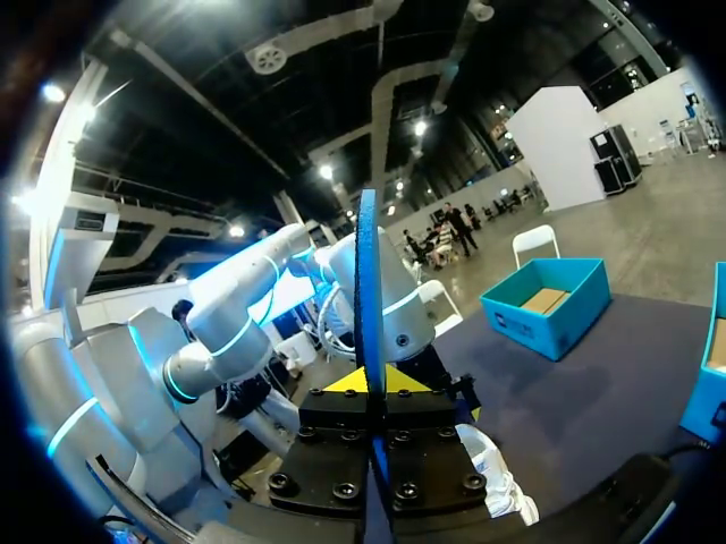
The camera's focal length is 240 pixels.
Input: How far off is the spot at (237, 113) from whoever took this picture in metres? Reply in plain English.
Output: The spot at (237, 113) sits about 3.25m away.
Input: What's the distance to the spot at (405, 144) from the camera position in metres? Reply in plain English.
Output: The camera is 6.59m from the spot at (405, 144).
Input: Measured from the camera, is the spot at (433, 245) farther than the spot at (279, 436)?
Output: yes
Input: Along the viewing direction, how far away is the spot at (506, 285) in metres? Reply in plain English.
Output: The depth is 0.80m.
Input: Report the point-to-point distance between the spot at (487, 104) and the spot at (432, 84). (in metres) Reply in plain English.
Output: About 1.83m.
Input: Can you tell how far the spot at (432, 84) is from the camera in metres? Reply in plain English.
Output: Somewhere near 4.60m.
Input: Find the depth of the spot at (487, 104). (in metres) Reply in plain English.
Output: Estimated at 5.09m.
